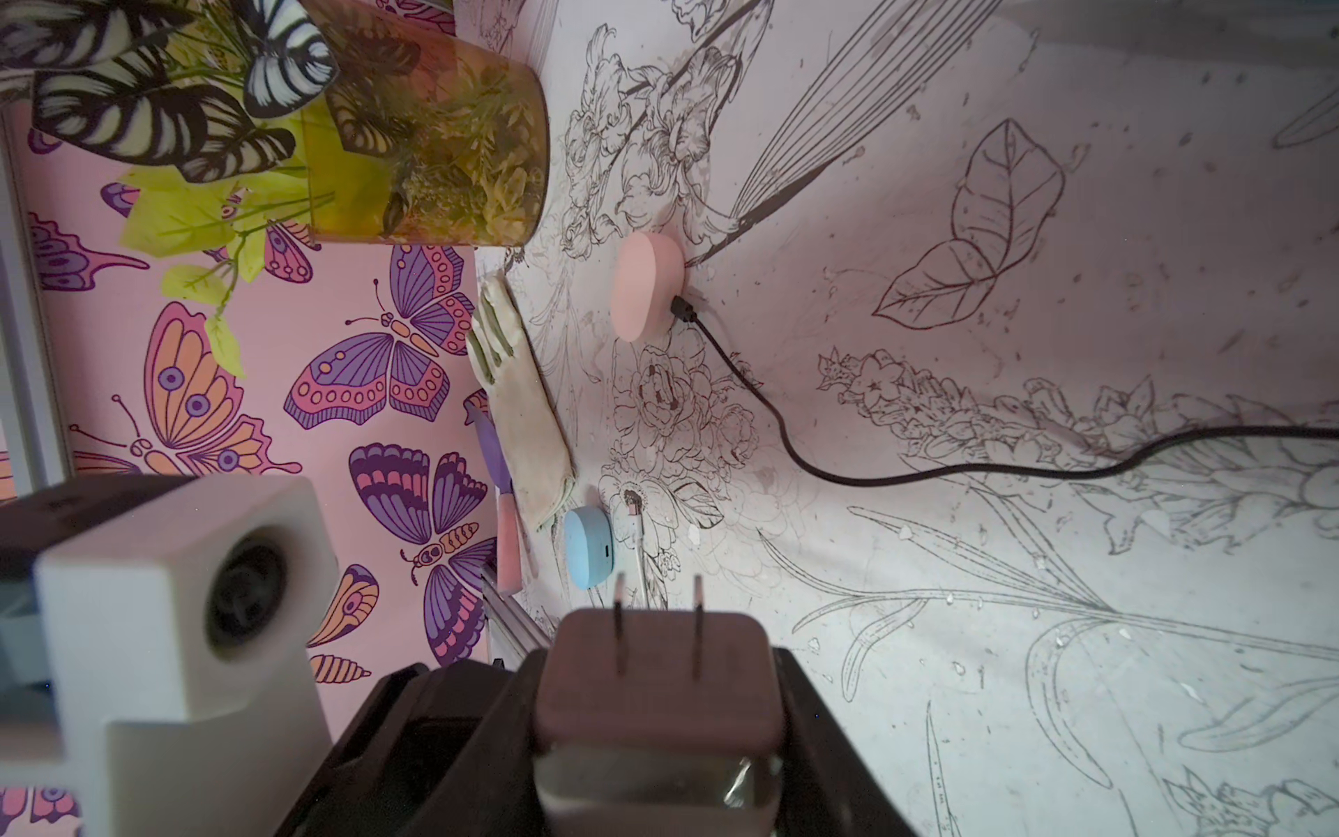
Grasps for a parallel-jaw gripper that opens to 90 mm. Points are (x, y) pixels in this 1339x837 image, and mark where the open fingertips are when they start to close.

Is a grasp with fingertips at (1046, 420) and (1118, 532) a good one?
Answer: Yes

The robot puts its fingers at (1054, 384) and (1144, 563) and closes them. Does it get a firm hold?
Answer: Yes

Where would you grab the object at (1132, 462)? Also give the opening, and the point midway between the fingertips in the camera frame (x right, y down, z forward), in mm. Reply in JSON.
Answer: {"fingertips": [[1080, 424], [1118, 516]], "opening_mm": 25, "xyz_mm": [125, 16, 133]}

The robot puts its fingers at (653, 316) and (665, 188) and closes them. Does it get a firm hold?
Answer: No

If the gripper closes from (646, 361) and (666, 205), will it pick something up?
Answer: Yes

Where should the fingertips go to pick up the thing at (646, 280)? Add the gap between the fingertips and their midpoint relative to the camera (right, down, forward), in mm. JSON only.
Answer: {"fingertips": [[655, 370], [674, 202]], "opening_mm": 90, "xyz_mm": [4, -65, 274]}

